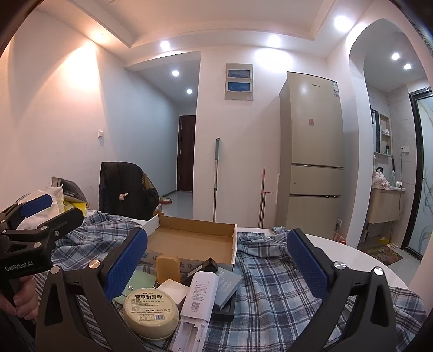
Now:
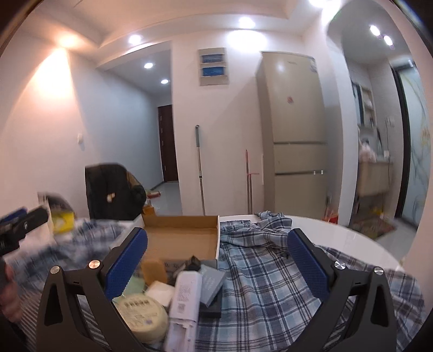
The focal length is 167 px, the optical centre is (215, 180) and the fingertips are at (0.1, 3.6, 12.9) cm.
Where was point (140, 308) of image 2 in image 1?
[152, 303]
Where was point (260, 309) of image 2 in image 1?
[272, 316]
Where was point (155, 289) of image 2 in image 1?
[167, 286]
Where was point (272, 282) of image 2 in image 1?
[285, 292]
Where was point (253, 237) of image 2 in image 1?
[269, 248]
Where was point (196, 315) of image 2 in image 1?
[209, 315]
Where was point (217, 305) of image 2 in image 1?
[230, 308]
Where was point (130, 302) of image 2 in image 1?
[142, 296]
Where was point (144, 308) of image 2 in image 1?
[156, 302]
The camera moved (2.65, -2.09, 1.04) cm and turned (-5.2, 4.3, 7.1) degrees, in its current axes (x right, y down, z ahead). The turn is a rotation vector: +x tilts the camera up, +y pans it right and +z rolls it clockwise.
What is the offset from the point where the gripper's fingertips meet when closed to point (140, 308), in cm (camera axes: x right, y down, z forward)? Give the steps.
Match in image 1: (152, 303)
Lens distortion: too large to triangulate
Depth by eye ≈ 15.3 cm
Right of the camera ≈ -9.8 cm
Down from the camera ≈ 16.7 cm
From the fingertips = (right, down, depth) - fingertips = (-9.8, 16.7, 15.3) - (0.1, 3.6, 12.9) = (-9.9, 13.1, 2.4) cm
Between the fingers? no
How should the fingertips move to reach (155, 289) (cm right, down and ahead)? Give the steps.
Match in image 1: (167, 286)
Lens distortion: too large to triangulate
Depth by eye ≈ 22.3 cm
Right of the camera ≈ -10.1 cm
Down from the camera ≈ 18.2 cm
From the fingertips = (right, down, depth) - fingertips = (-10.1, 18.2, 22.3) - (0.1, 3.6, 12.9) = (-10.2, 14.6, 9.4) cm
Between the fingers? no
